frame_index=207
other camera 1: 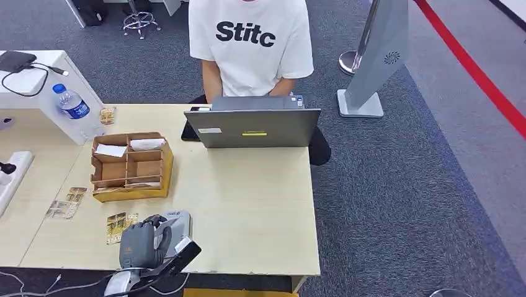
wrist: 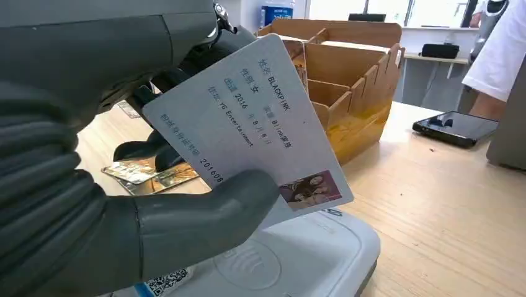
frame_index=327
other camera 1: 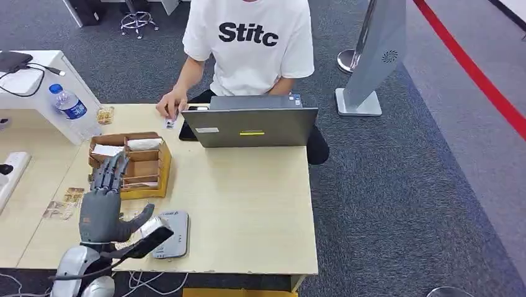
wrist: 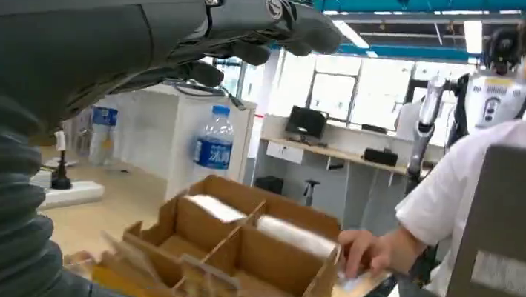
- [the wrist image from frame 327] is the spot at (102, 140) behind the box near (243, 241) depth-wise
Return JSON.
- {"answer": true}
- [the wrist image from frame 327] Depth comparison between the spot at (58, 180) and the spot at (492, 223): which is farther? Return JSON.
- {"answer": "spot at (58, 180)"}
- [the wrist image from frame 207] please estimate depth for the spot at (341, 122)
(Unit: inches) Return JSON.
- {"answer_in": 9.8}
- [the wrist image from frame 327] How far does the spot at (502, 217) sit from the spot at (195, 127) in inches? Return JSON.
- {"answer_in": 18.2}
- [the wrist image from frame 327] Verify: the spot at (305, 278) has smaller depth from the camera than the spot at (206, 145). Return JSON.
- {"answer": true}
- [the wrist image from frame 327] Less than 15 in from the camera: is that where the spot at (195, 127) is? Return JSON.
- {"answer": false}
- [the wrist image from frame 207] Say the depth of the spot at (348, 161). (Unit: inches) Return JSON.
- {"answer_in": 11.8}
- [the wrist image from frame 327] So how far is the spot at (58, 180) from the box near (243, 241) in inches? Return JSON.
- {"answer_in": 16.6}
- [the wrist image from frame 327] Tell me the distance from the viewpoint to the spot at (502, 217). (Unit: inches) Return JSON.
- {"answer_in": 12.3}
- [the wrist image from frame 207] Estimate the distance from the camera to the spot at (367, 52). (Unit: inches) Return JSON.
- {"answer_in": 12.1}
